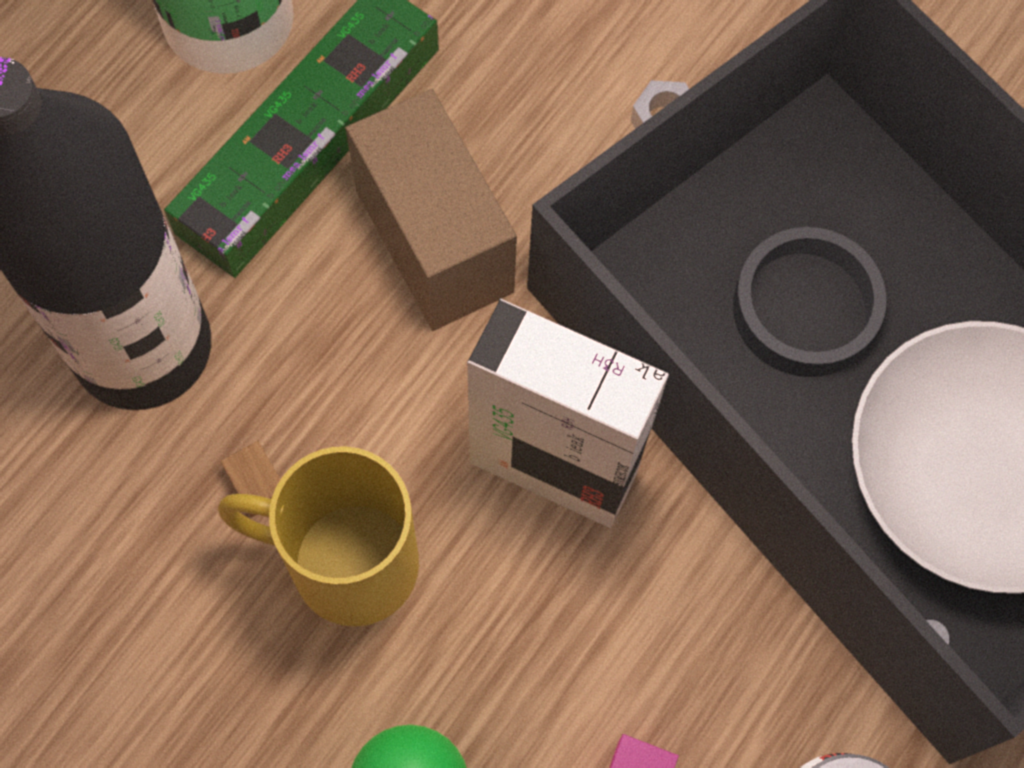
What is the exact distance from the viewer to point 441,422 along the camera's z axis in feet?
3.214

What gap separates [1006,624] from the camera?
940 mm

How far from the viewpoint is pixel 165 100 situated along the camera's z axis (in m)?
1.052

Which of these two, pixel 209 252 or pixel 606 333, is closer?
pixel 606 333

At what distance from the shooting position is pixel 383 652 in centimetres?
93.2

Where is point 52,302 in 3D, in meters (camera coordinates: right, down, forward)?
(-0.235, -0.042, 0.819)

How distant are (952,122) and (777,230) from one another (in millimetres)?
126

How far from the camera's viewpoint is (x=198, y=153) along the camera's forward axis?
1039 mm

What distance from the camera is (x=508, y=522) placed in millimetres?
959

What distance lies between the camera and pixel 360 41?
1.026 m

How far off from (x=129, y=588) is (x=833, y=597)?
1.338 ft

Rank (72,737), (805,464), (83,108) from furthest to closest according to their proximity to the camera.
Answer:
(805,464)
(72,737)
(83,108)

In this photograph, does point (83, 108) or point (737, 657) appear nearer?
point (83, 108)

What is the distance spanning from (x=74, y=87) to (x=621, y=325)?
16.31 inches

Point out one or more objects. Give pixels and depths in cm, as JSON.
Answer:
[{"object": "mug", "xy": [338, 533], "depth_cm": 95.1}]

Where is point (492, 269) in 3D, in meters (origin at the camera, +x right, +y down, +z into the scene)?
(-0.012, -0.068, 0.956)

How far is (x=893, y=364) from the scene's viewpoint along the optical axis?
951 millimetres

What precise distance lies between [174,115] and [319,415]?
0.758 ft
